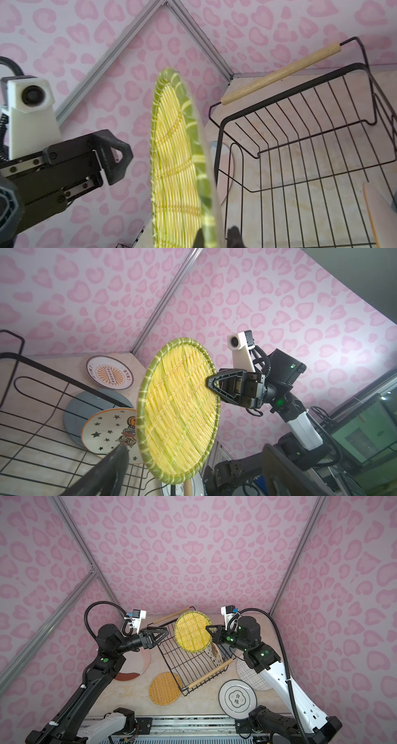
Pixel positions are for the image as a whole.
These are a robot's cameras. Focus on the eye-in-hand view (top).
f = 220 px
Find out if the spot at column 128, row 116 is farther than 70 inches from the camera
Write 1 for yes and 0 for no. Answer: 0
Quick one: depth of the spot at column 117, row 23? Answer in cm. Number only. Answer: 71.1
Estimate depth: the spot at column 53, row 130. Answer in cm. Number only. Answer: 27.7
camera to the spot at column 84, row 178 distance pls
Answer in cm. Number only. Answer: 29.5
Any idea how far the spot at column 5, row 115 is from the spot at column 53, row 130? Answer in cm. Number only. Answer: 5.8
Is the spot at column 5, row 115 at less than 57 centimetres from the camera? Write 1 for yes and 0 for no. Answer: 1
